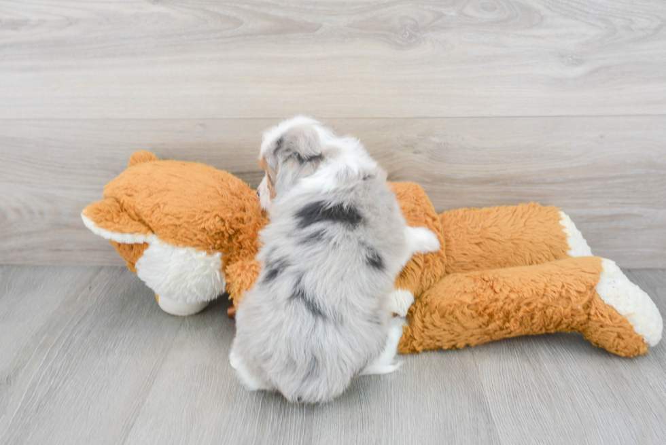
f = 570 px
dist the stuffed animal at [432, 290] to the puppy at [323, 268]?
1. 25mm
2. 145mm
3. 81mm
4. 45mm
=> 2
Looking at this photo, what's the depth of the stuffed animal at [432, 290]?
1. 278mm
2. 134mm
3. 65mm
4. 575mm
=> 4
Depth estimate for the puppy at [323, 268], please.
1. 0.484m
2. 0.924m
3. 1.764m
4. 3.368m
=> 1
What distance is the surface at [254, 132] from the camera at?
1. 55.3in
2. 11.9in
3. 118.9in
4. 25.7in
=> 4
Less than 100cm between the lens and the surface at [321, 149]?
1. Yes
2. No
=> 1
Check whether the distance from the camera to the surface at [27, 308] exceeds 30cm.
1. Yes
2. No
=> 1
